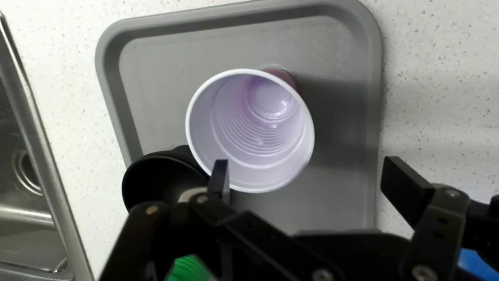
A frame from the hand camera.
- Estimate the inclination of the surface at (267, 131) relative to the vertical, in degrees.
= 4
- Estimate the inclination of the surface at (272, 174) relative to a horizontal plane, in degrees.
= 83
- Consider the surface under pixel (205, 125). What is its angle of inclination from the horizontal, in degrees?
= 83
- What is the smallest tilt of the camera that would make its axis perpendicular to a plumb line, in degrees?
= 63
